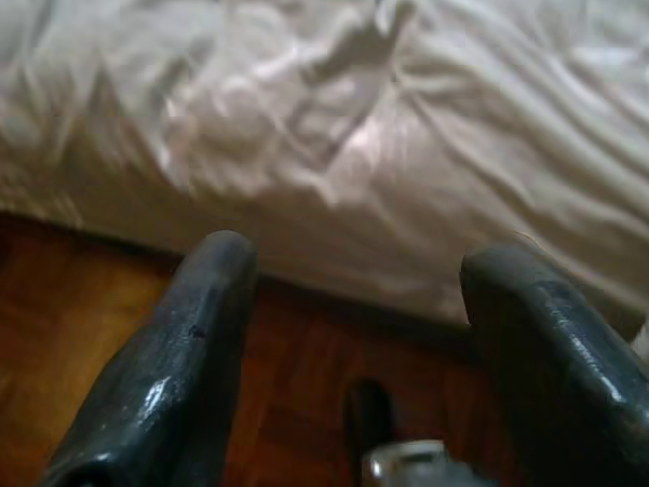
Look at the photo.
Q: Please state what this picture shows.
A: The picture shows the dark fingers of a gripper above a wooden floor, facing a wrinkled, pale fabric-covered surface that resembles the side of a bed.
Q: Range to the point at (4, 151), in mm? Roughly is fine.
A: The point at (4, 151) sits about 371 millimeters away.
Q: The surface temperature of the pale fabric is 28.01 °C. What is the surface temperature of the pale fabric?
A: 28.01 °C
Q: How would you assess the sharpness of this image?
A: The image is rather soft and blurry, with little fine detail visible.
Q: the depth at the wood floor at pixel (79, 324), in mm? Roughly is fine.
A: It's about 848 millimeters away.
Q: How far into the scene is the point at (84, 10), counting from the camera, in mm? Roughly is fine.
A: Roughly 374 millimeters from the viewpoint.
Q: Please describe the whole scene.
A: A wrinkled, pale beige fabric covers a large raised form across the upper part of the view, and a reddish-brown wooden floor lies below it. Two dark, glossy gripper fingers extend into the view from the lower left and lower right. Between them, near the bottom edge, are a dark rounded object and a shiny, light-coloured item.
